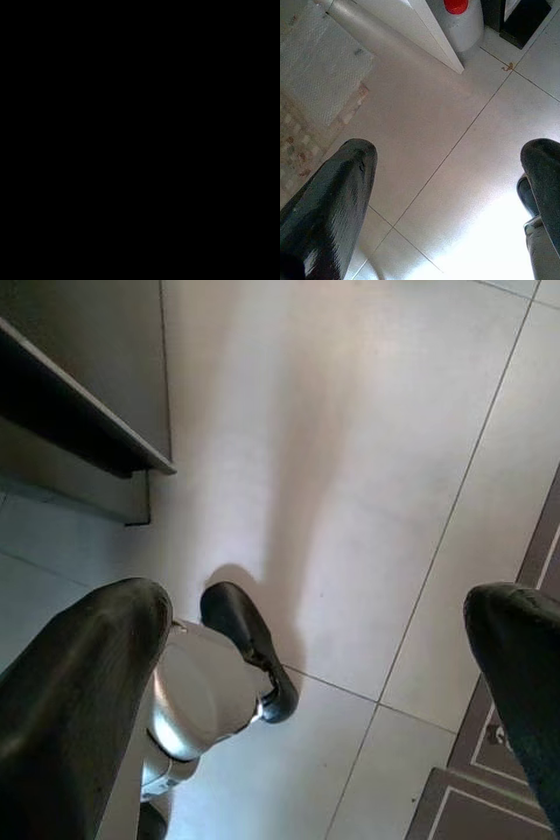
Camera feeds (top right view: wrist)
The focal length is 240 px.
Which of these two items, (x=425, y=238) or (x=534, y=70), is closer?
(x=534, y=70)

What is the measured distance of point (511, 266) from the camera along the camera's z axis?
0.614 meters

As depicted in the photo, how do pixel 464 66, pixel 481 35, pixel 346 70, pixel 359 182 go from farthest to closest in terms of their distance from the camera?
pixel 346 70 → pixel 464 66 → pixel 481 35 → pixel 359 182

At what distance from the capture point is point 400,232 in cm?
71.2

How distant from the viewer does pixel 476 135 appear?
24.65 inches

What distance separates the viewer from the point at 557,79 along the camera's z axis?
55.9cm

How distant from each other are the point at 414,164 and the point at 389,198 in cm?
13.3

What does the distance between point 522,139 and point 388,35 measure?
1.567ft

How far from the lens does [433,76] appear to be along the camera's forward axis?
653mm

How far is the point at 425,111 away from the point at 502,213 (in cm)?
34.5

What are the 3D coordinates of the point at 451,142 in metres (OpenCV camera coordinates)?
(0.087, 0.007, 0.647)

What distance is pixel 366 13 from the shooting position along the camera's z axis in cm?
71.3

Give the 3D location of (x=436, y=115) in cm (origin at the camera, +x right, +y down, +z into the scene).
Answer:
(4.7, -6.9, 65.7)

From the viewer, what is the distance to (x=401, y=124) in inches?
27.23

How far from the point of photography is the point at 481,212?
63.0 centimetres

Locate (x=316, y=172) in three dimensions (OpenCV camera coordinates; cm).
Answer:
(-3.3, 1.0, 7.7)

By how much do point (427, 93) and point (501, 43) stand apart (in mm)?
235

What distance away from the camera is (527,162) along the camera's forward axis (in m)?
0.096

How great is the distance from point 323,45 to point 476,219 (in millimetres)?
714

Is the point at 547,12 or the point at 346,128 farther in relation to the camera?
the point at 346,128

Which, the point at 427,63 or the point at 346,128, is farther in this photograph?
the point at 346,128

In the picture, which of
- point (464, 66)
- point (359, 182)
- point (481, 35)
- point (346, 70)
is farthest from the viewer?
point (346, 70)

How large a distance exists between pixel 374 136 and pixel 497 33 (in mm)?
446
